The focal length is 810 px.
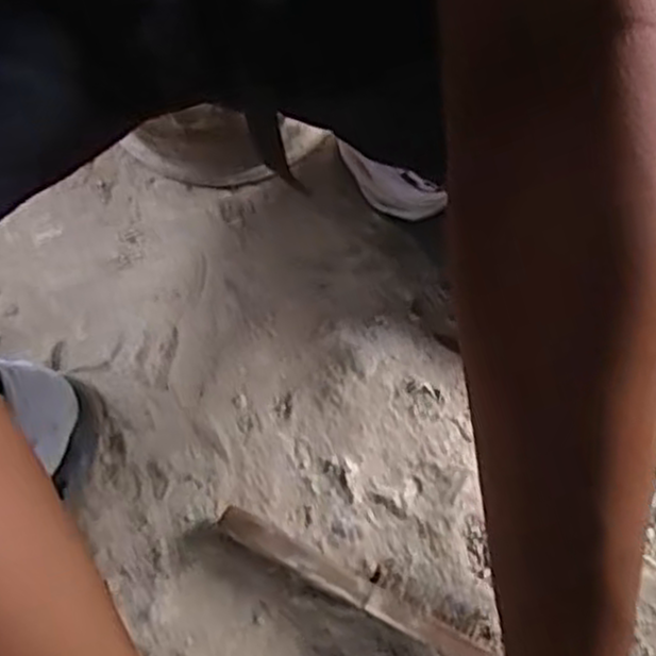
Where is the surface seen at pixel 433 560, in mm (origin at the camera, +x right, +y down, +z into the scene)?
(82, 180, 621)

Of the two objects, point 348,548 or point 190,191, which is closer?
point 348,548

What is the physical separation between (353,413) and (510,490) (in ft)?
1.208

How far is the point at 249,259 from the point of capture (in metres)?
0.708

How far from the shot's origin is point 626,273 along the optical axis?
0.824 ft

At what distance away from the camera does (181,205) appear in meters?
0.723

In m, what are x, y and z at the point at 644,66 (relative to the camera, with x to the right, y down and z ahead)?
(0.097, -0.081, 0.241)

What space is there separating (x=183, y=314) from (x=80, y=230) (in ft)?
0.394

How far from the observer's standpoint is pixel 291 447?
2.180ft

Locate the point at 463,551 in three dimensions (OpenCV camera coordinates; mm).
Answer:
(105, 173, 620)

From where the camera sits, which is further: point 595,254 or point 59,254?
point 59,254

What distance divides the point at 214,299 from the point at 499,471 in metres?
0.435

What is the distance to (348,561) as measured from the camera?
62.5 cm

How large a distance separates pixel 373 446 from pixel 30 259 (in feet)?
1.087

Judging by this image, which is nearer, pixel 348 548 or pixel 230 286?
pixel 348 548

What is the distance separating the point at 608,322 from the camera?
257mm

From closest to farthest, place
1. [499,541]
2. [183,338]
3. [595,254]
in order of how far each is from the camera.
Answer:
1. [595,254]
2. [499,541]
3. [183,338]

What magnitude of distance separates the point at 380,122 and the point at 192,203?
10.86 inches

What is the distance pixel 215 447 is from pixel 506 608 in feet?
1.250

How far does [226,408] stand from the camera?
26.57 inches

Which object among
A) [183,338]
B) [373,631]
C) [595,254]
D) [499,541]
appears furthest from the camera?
[183,338]

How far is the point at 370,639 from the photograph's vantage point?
0.618 metres

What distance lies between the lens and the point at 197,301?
27.60 inches
